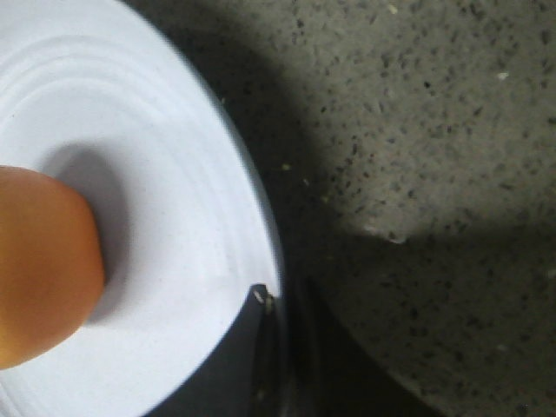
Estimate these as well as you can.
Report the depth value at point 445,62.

About 0.114 m

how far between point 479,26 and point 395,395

About 0.092 m

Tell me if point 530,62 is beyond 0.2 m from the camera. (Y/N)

N

